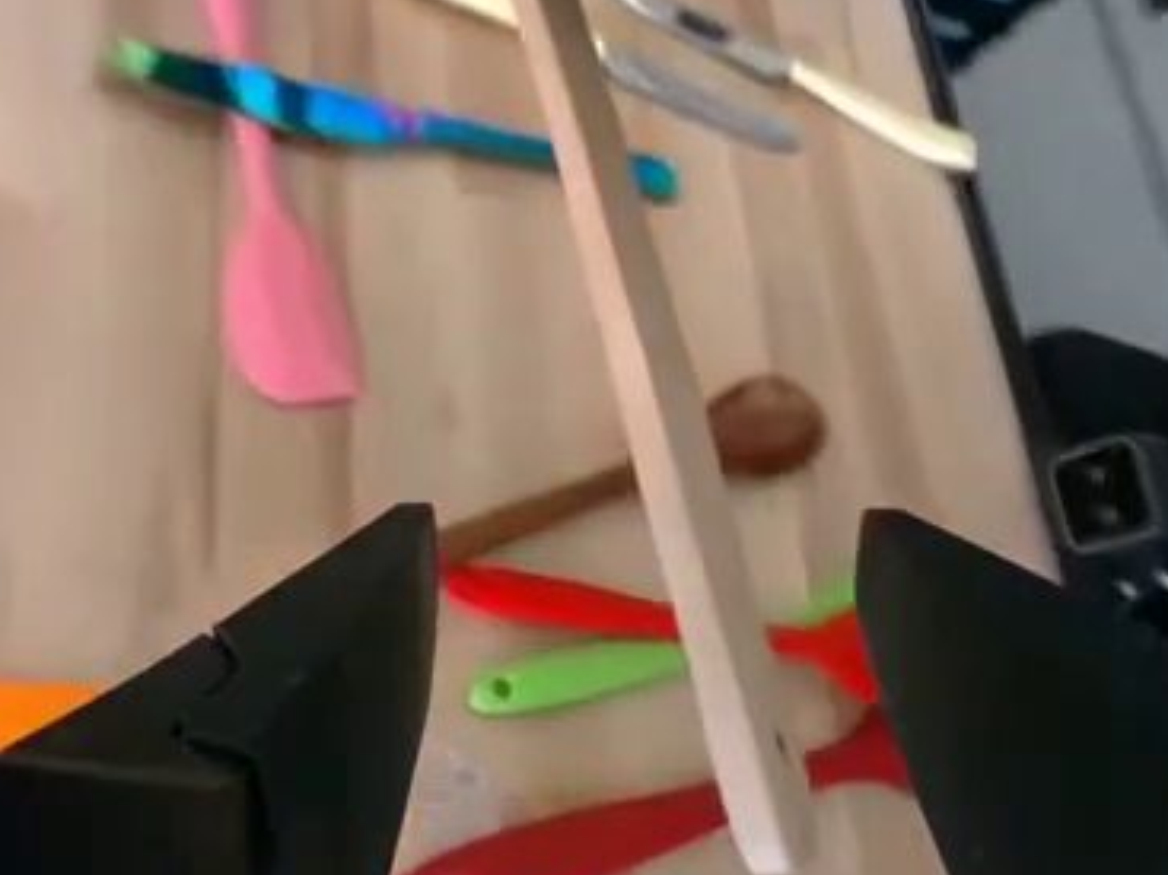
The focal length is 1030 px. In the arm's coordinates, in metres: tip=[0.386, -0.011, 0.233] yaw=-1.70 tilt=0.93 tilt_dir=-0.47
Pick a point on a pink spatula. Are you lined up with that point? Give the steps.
Pink spatula: pixel (272, 297)
Spot straight below the gripper: (275, 789)
Error right in the picture ≈ -0.022 m
Error up in the picture ≈ 0.149 m
Picture right, in the arm's axes = (cos(yaw), sin(yaw)) = (cos(-1.70), sin(-1.70)) = (-0.129, -0.992)
Picture up, in the arm's axes = (-sin(yaw), cos(yaw)) = (0.992, -0.129)
Move = error right · picture right + error up · picture up = -0.022 · (-0.129, -0.992) + 0.149 · (0.992, -0.129) = (0.151, 0.003) m
New position = tip + move = (0.386, -0.011) + (0.151, 0.003) = (0.537, -0.008) m
Length of the move = √(0.151² + 0.003²) = 0.151 m
Lined up (within 0.02 m)? 0.151 ≥ 0.02, so no
